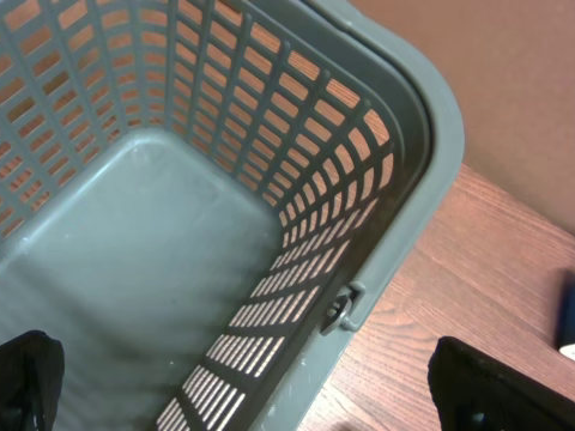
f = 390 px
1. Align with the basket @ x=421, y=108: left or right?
From what I can see, right.
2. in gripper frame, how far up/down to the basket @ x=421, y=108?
Go 2.9 cm up.
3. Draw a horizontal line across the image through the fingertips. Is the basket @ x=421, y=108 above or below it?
The basket @ x=421, y=108 appears above the fingertips in the image.
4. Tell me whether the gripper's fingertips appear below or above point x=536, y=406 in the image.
The gripper's fingertips appear above point x=536, y=406 in the image.
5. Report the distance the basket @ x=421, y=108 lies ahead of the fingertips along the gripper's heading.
16.5 cm from the fingertips.
